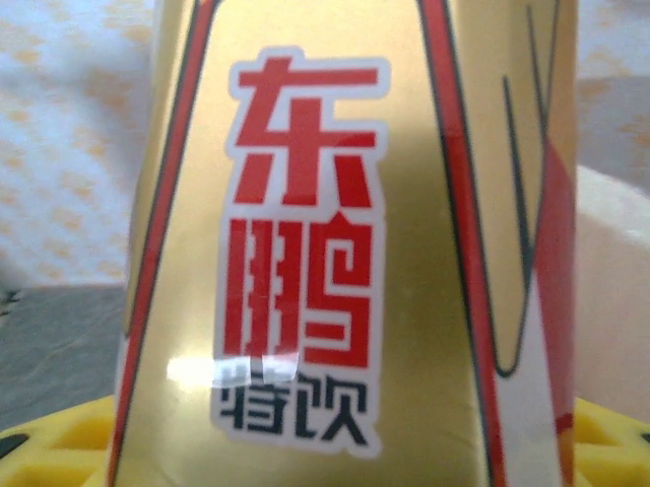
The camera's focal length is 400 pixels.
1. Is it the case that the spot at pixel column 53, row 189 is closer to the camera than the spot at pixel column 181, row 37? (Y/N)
N
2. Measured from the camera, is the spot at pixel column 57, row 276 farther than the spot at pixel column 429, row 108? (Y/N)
Y
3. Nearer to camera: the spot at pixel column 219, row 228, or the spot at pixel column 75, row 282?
the spot at pixel column 219, row 228
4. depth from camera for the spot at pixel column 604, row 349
26.6 cm
